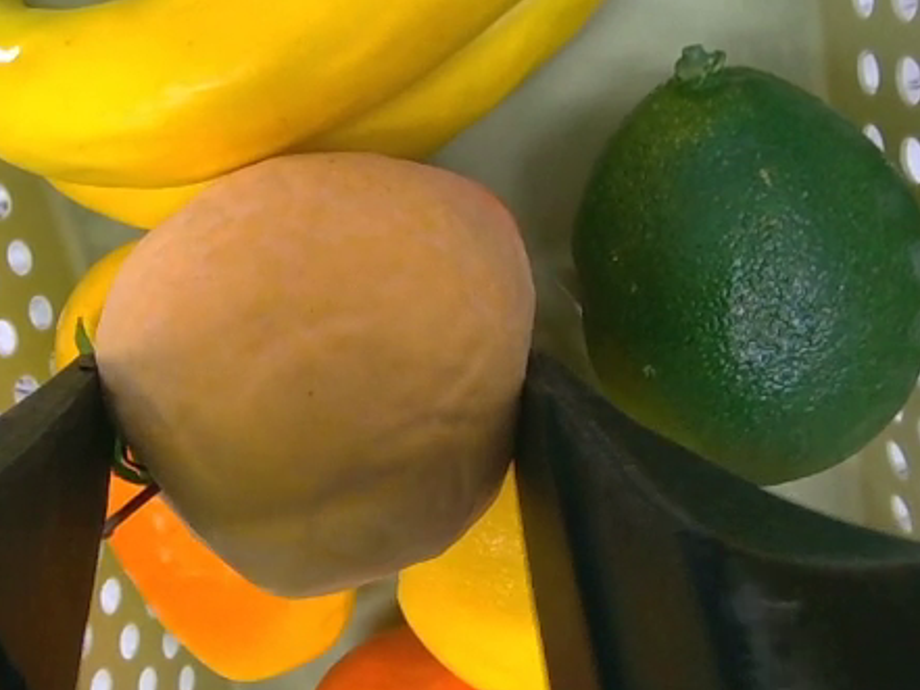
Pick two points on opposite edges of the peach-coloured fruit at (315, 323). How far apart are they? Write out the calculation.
True size ≈ 6.6 cm
Edges: (262, 162), (398, 570)
Apparent size = √((398 − 262)² + (570 − 162)²) = 430 px
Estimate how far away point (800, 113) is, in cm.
13.9
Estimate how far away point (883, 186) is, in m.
0.138
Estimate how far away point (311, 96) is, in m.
0.134
